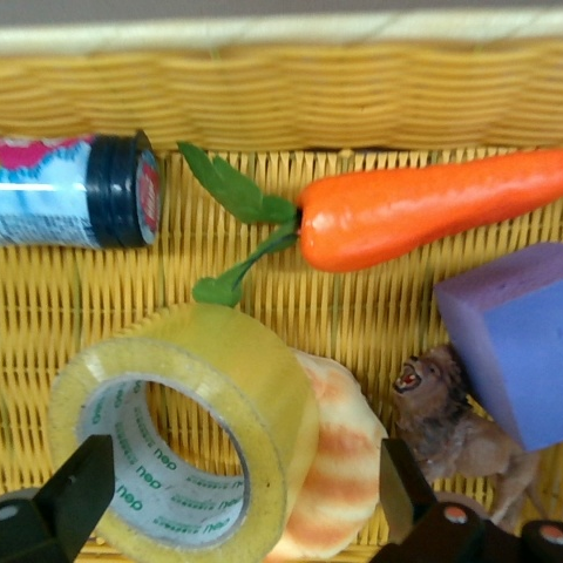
Tap the purple block at (548, 323) on its side farthest from the tape. Does it scoot left or right as the camera sees it?
Answer:
Left
Assuming the lens faces north, is the purple block at (548, 323) west or east of the tape?
Answer:
East
Suppose the picture is drawn on a screen starting at its bottom row. Which shows up first, the purple block at (548, 323) or the tape?
Answer:
The tape
